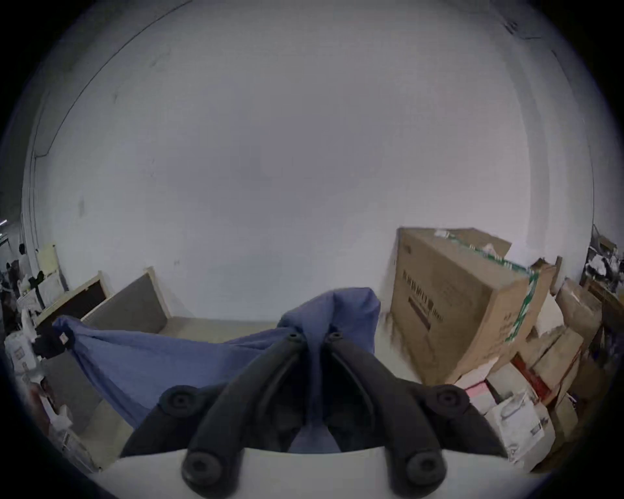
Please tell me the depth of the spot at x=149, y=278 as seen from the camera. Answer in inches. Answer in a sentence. Along the camera's viewing axis, the spot at x=149, y=278 is 35.2 in out.
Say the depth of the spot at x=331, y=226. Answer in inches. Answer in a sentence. The camera sees the spot at x=331, y=226 at a depth of 33.8 in.
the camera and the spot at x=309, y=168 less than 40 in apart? yes
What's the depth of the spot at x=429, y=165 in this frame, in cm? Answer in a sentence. The spot at x=429, y=165 lies at roughly 74.7 cm from the camera.
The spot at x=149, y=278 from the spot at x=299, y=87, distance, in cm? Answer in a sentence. As the crow flies, the spot at x=149, y=278 to the spot at x=299, y=87 is 140.3 cm.
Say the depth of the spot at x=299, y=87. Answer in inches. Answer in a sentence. Relative to the camera, the spot at x=299, y=87 sits at a depth of 25.3 in.
